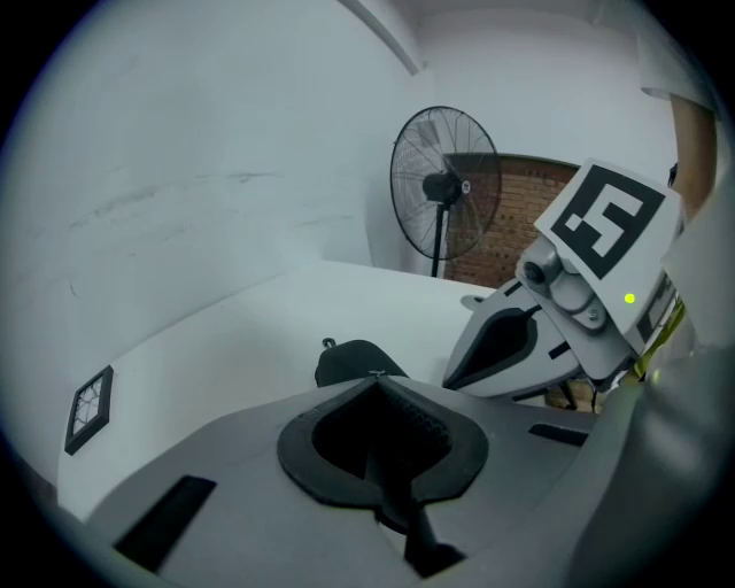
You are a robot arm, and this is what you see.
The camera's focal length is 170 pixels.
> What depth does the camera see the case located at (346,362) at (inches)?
Roughly 6 in.
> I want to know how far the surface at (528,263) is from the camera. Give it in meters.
It's 0.09 m away.
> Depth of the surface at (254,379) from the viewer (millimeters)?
About 172 mm.
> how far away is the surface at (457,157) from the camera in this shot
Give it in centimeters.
Looks like 72 cm.
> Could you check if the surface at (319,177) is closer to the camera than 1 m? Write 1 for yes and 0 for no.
1
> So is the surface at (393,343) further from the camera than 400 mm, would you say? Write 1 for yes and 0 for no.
0
